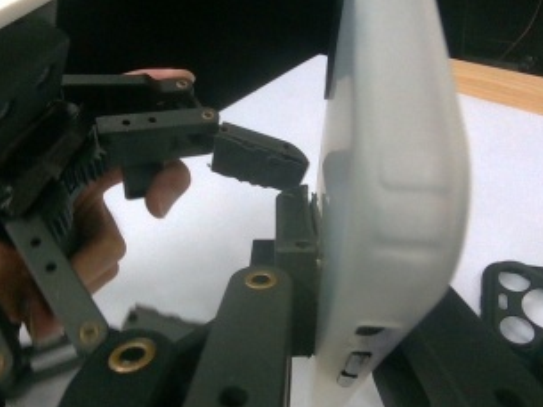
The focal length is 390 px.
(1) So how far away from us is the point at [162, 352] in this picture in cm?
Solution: 6 cm.
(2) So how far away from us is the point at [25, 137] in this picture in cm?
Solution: 13 cm.
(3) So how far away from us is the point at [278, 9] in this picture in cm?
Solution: 116 cm.
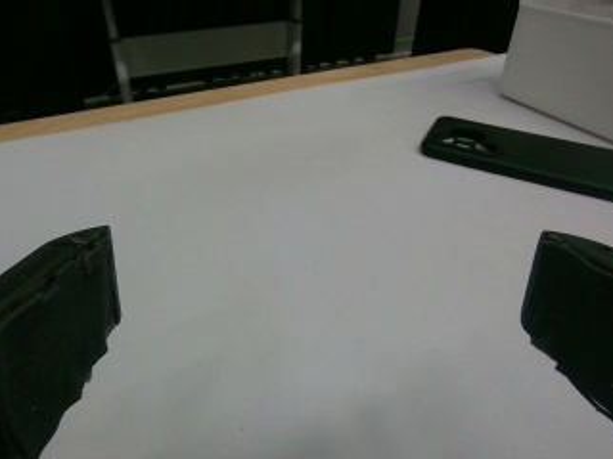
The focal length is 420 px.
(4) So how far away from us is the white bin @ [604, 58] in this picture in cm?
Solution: 38 cm.
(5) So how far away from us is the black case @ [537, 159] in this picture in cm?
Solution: 34 cm.
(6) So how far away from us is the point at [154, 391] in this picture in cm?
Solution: 18 cm.
